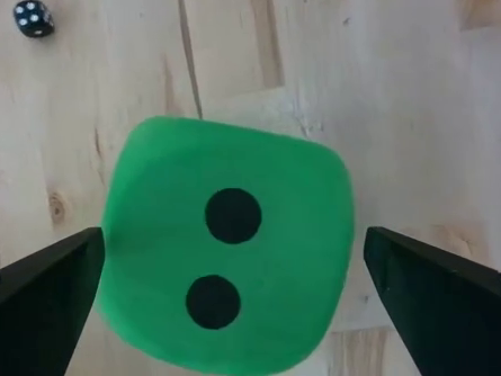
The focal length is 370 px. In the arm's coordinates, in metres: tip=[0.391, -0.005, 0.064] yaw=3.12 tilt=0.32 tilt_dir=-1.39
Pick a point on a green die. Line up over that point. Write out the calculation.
Green die: pixel (223, 260)
Where the gripper would land: (237, 240)
Error right in the image ≈ -0.004 m
Error up in the image ≈ -0.005 m
Image right, in the arm's axes = (cos(yaw), sin(yaw)) = (cos(3.12), sin(3.12)) = (-1.000, 0.022)
Image up, in the arm's axes = (-sin(yaw), cos(yaw)) = (-0.022, -1.000)
Move = error right · image right + error up · image up = -0.004 · (-1.000, 0.022) + (-0.005) · (-0.022, -1.000) = (0.004, 0.005) m
Target = tip + move = (0.391, -0.005) + (0.004, 0.005) = (0.395, 0.000) m
Length of the move = √(0.004² + 0.005²) = 0.006 m
Lined up already (within 0.02 m)? 0.006 < 0.02, so yes
